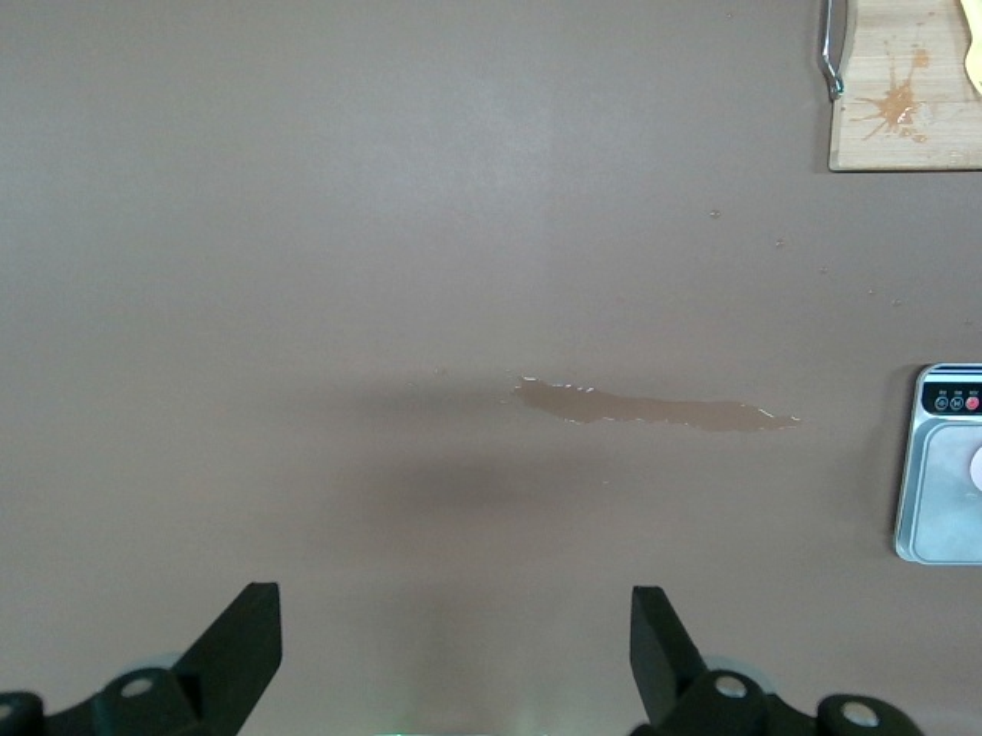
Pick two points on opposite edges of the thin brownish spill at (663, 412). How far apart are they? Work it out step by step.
True size ≈ 27.3 cm
Edge pixels: (514, 395), (788, 427)
Size in the image = √((788 - 514)² + (427 - 395)²) = 276 px
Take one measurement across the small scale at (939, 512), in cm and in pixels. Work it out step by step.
True size ≈ 19.9 cm
Edge pixels: (938, 364), (938, 565)
Size in the image = 565 - 364 = 201 px
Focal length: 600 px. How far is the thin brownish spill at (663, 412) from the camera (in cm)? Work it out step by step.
Depth = focal length · true size / size in the image = 600 · 27.3 / 276 = 59.3 cm
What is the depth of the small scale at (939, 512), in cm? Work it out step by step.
Depth = focal length · true size / size in the image = 600 · 19.9 / 201 = 59.4 cm
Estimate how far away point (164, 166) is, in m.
0.54
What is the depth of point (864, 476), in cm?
59.5
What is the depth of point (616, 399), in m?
0.58
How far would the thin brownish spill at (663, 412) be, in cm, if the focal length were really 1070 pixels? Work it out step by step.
Depth = focal length · true size / size in the image = 1070 · 27.3 / 276 = 105.8 cm
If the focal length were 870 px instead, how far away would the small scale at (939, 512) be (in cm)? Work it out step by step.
Depth = focal length · true size / size in the image = 870 · 19.9 / 201 = 86.1 cm
